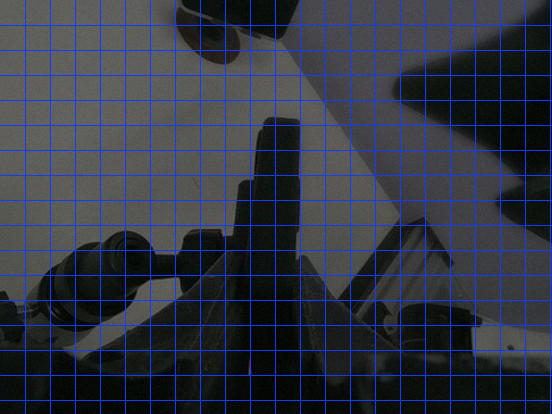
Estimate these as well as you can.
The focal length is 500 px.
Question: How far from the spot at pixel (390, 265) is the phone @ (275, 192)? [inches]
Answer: 23.2

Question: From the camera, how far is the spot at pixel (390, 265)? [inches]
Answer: 27.5

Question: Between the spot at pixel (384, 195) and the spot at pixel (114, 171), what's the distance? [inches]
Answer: 16.9

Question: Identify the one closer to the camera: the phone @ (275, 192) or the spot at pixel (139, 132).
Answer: phone @ (275, 192)

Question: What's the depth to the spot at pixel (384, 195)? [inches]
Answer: 29.8

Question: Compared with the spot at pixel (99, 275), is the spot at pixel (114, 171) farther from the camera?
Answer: Yes

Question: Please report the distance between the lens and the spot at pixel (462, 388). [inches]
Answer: 1.3

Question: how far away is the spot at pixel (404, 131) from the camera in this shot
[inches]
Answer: 29.2

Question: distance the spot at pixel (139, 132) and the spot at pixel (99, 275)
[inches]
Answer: 9.6

